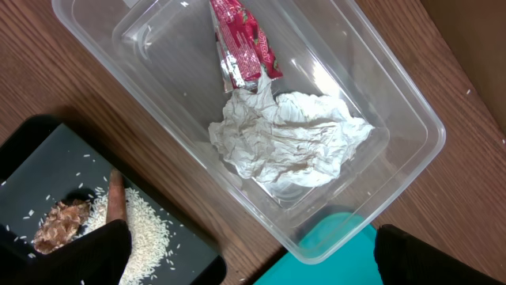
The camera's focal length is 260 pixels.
Prompt: Tell me the distance from the viewpoint to the red wrapper. [centimeters] Format: JSON
Response: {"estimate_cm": 27}

Prompt: Which horizontal and vertical shift centers the end effector on the red wrapper? [centimeters] Format: JSON Positive means right and up.
Response: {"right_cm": -1, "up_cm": 4}

